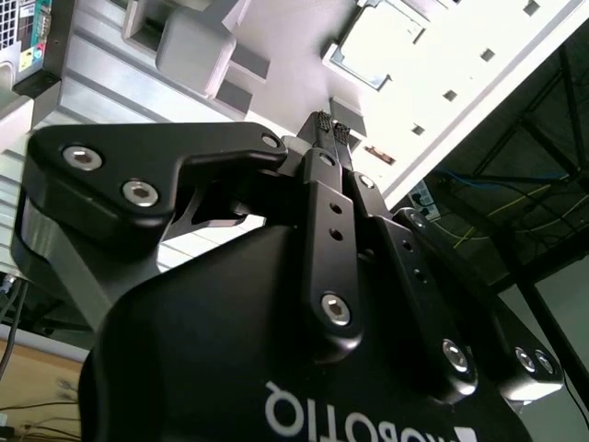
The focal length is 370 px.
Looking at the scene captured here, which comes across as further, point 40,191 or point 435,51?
point 435,51

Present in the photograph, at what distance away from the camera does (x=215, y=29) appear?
0.158m

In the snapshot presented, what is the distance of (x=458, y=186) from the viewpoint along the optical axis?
4.194 ft

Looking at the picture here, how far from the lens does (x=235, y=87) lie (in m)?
0.306

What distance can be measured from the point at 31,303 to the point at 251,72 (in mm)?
2034

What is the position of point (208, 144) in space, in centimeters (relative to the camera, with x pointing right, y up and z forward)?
(-2.3, 2.1, 10.2)

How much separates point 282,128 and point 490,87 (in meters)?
0.183

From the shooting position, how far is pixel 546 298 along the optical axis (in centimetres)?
121.8

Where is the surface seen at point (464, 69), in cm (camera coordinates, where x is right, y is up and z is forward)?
(14.3, 12.5, 30.2)

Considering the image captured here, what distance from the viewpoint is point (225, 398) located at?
0.186ft

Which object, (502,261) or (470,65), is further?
(502,261)

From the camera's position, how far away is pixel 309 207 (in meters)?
0.098

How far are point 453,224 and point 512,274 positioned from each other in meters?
0.277

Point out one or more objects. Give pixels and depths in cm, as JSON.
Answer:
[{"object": "bright square", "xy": [377, 46], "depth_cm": 27.3}]

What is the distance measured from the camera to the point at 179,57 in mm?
161

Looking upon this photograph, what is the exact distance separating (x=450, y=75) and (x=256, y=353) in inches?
12.33

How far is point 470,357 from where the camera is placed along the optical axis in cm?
8.0

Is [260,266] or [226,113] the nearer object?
[260,266]
